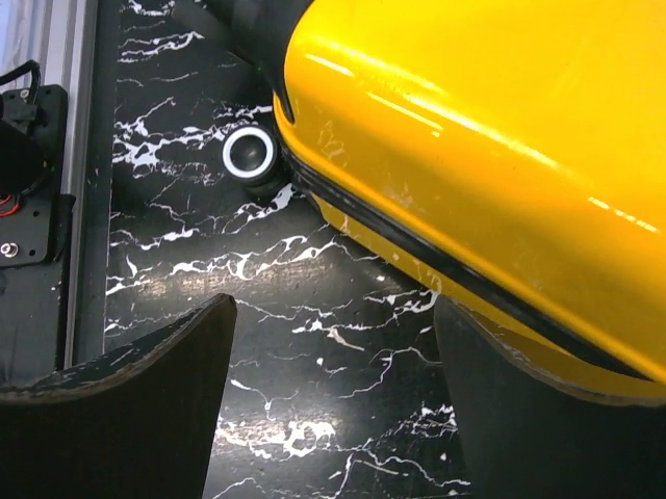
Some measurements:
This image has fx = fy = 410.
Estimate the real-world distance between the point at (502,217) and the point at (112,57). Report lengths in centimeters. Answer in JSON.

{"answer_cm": 47.6}

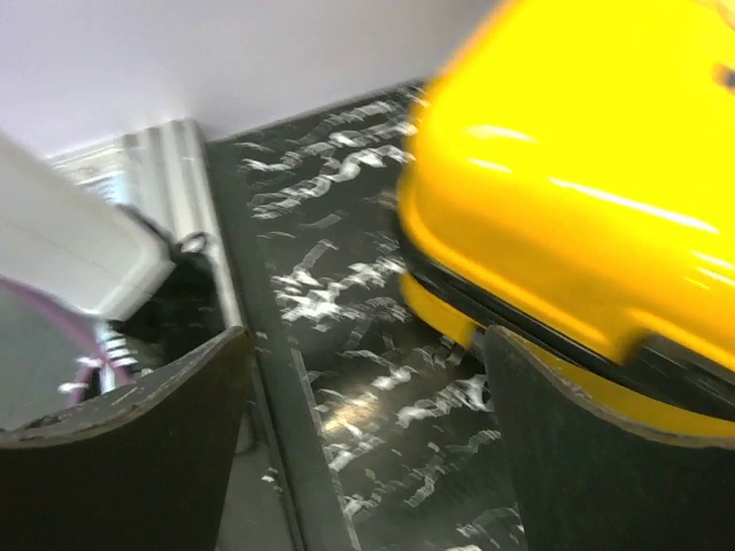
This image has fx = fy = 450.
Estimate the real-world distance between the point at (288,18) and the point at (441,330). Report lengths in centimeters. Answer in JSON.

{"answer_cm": 38.8}

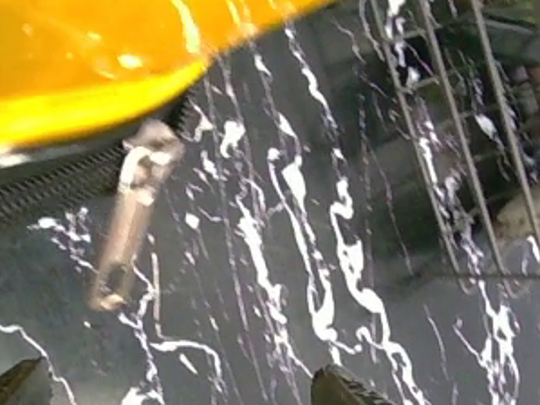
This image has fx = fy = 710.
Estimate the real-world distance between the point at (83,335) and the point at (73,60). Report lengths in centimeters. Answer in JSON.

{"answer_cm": 18.9}

